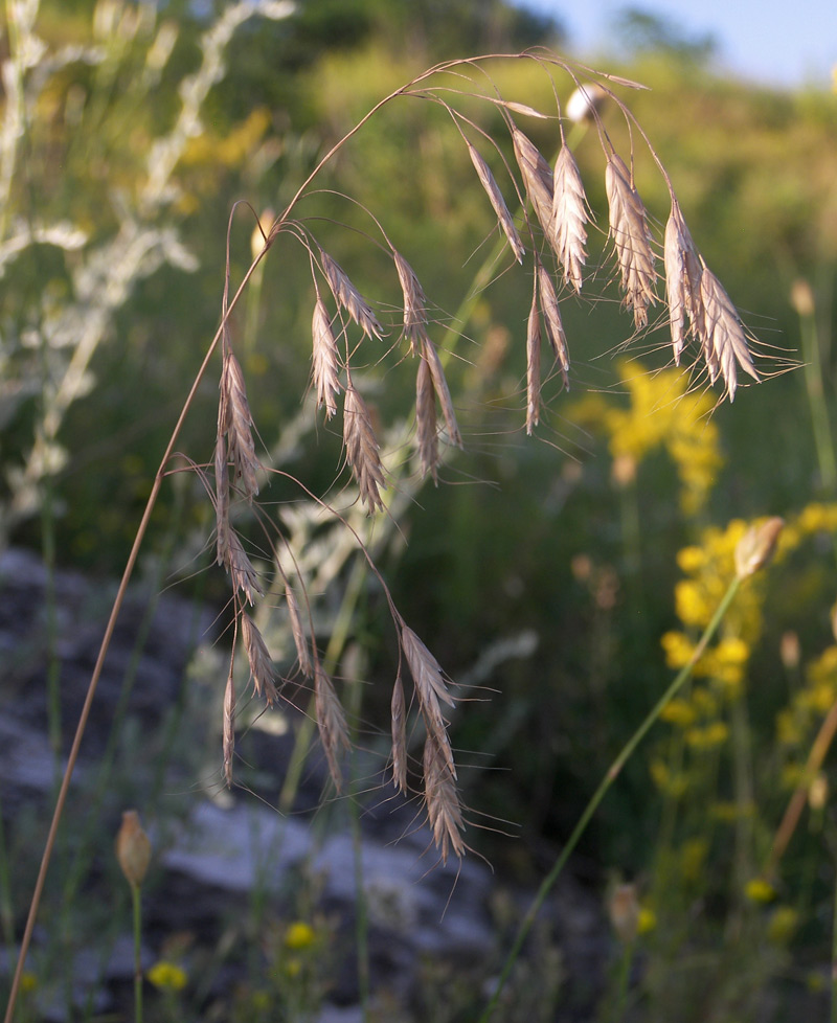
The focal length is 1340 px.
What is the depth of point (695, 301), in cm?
18.4
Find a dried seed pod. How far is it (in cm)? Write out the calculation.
Pixel: (630, 241)
Opposite edges: (613, 153), (647, 324)
Span in pixels = √((647 − 613)² + (324 − 153)²) = 174 px
Physical span ≈ 2.4 cm
Distance = focal length × physical span ÷ span in pixels = 1340 × 2.4 ÷ 174 = 18.5 cm
